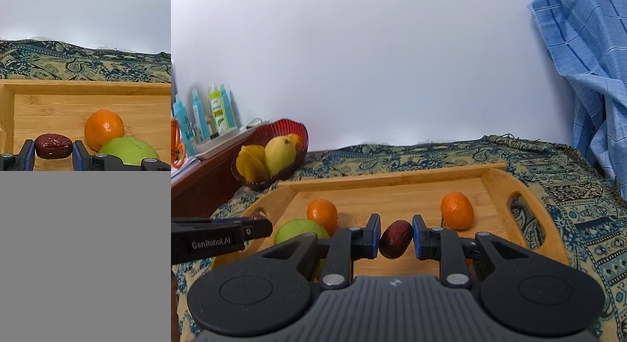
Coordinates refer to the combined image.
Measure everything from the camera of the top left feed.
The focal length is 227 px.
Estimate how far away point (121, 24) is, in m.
0.591
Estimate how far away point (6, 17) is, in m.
0.568
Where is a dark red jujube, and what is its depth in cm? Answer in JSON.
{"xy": [53, 150], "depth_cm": 15.1}
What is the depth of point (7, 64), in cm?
39.8
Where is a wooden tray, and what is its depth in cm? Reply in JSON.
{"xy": [86, 84], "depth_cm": 31.3}
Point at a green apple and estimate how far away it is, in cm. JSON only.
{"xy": [128, 150], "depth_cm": 16.4}
